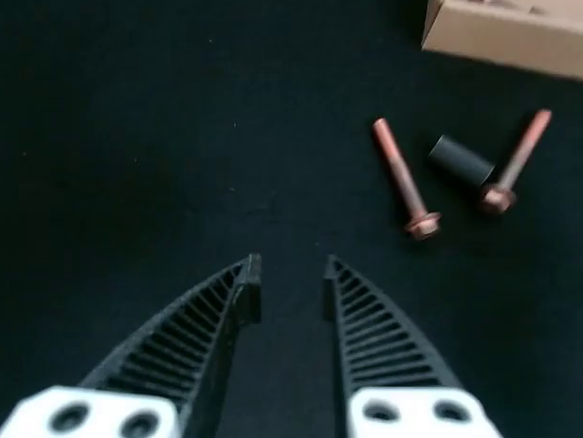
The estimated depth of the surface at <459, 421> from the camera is 76mm.
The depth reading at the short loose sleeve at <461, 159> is 243mm.
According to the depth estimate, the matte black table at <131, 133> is 269mm from the camera.
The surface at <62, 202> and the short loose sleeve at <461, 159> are 234mm apart.
